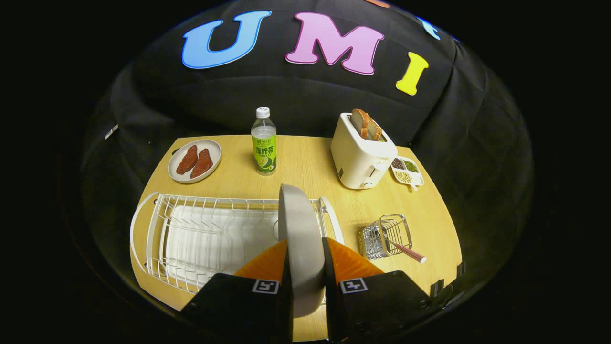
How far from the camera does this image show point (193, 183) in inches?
14.67

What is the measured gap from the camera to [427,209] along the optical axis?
441 millimetres

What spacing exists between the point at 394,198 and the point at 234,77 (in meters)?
0.700

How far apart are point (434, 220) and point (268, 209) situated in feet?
1.825

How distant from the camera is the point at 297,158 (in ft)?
1.661

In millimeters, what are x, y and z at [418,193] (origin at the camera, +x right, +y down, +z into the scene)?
(409, 64, 487)

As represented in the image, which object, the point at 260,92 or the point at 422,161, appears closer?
the point at 260,92

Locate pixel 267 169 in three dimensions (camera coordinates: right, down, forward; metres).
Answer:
(-0.116, -0.027, 0.415)

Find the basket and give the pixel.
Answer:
[384, 236]

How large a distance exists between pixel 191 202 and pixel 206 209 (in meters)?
0.056

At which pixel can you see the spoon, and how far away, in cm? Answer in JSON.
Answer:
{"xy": [405, 251], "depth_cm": 20.8}

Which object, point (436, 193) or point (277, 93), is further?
point (436, 193)

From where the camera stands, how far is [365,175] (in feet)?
1.283

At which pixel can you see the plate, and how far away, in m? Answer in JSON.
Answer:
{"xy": [300, 239], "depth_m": 0.107}

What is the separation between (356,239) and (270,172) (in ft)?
1.002

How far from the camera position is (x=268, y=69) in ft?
1.223

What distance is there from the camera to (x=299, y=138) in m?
0.593

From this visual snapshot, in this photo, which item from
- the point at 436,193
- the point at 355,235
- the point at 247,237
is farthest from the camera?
the point at 436,193

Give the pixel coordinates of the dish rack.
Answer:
[157, 239]

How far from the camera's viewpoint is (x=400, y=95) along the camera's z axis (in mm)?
553

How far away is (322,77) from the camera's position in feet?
1.434
